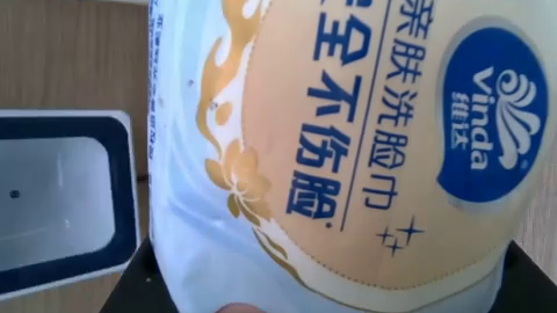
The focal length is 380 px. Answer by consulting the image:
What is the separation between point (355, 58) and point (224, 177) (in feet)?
0.09

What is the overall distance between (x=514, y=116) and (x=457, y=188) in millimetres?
15

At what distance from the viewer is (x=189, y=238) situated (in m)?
0.07

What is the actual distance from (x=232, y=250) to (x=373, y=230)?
24mm

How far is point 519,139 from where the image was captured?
6.2 cm

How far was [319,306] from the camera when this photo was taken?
0.06 meters

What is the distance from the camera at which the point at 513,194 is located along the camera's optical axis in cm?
6.5

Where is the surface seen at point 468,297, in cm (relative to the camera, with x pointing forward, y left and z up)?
(6.8, -3.5, -2.6)

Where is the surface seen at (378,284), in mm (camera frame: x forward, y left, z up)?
(63, -17, -22)

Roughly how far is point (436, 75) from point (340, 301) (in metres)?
0.04

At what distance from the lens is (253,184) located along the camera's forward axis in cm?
6.0

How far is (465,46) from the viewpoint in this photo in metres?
0.06

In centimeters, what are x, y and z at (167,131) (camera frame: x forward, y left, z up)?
(6.7, 1.9, 0.4)

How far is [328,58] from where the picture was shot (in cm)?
5.4

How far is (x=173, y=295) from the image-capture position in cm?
7.3

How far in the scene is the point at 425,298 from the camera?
0.07 metres

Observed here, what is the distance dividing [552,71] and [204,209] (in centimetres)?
6.1

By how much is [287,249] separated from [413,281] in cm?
2.3
